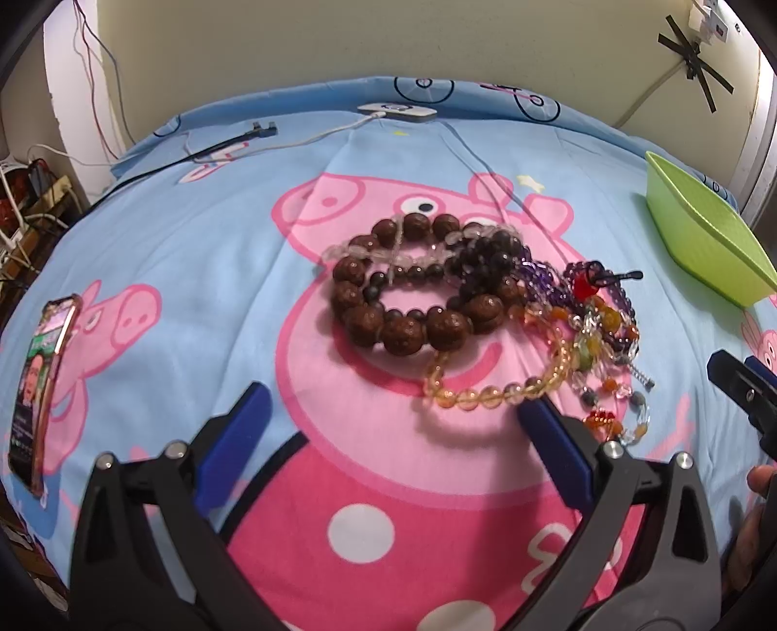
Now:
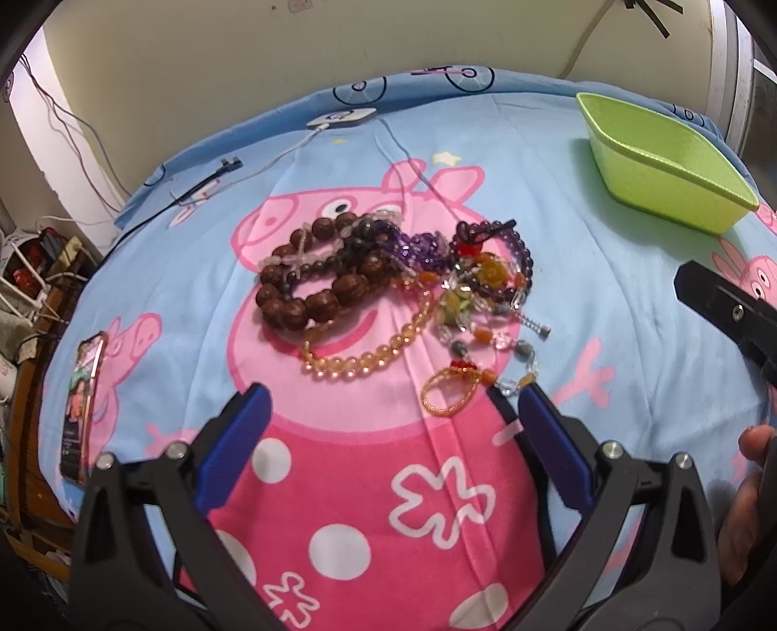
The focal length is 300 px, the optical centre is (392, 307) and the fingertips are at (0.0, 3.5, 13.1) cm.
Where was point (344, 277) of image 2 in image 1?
[481, 297]
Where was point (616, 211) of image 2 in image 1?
[678, 274]
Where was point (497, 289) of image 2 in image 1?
[616, 337]
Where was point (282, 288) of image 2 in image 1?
[367, 292]
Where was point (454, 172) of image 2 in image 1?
[543, 200]
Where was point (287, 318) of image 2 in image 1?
[400, 339]
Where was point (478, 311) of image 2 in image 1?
[602, 358]
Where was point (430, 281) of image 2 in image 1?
[561, 319]
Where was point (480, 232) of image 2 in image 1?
[608, 276]
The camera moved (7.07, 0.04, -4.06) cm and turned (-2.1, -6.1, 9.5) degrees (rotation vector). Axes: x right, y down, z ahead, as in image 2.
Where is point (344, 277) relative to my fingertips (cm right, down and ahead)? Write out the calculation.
Match in image 1: (481, 297)
Lens distortion: small
Corrected for the turn = (481, 297) rotated by (2.1, 6.1, -9.5) degrees = (513, 268)
Shift in x = 513 - 344 = 169 px
Pixels from centre = 513 - 392 = 121 px
Depth = (focal length * move right - pixels from centre * move ahead) / shift = (300 * 7.07 - 121 * (-4.06)) / 169 = (2121 - (-491.26)) / 169 = 2612.26 / 169 = 15.5 cm
Right of the camera = (x - centre x) * depth / focal length = (344 - 392) * 15.5 / 300 = -2.5 cm
Down from the camera = (y - centre y) * depth / focal length = (277 - 307) * 15.5 / 300 = -1.6 cm
Offset = (right, down, depth) - fingertips = (-2.5, -1.6, 15.5) - (0.0, 3.5, 13.1) = (-2.5, -5.1, 2.4) cm
Between the fingers? no
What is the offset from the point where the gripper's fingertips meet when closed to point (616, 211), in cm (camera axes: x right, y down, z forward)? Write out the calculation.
Match in image 1: (678, 274)
Lens distortion: too large to triangulate
Depth ~ 16.9 cm
Right of the camera ~ 16.7 cm
Down from the camera ~ -7.2 cm
Offset = (right, down, depth) - fingertips = (16.7, -7.2, 16.9) - (0.0, 3.5, 13.1) = (16.7, -10.7, 3.8) cm
Between the fingers? no
